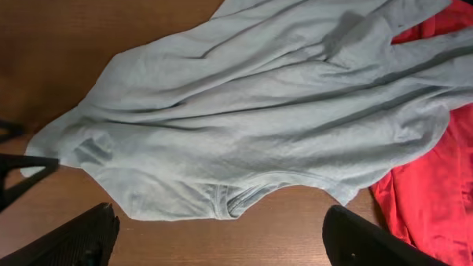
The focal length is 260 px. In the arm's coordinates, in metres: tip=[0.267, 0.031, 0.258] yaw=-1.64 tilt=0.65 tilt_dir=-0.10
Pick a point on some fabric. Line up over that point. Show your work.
Fabric: pixel (274, 100)
Going straight down, the gripper lands at: (215, 191)
Gap right in the picture ≈ 0.088 m
Gap up in the picture ≈ 0.135 m
Picture right, in the arm's axes = (cos(yaw), sin(yaw)) = (cos(-1.64), sin(-1.64)) = (-0.069, -0.998)
Picture up, in the arm's axes = (-sin(yaw), cos(yaw)) = (0.998, -0.069)
Move = gap right · picture right + gap up · picture up = 0.088 · (-0.069, -0.998) + 0.135 · (0.998, -0.069) = (0.129, -0.097) m
New position = tip + move = (0.267, 0.031) + (0.129, -0.097) = (0.396, -0.066) m
Length of the move = √(0.129² + (-0.097)²) = 0.161 m
Lined up before moving (within 0.02 m)? 0.161 ≥ 0.02, so no
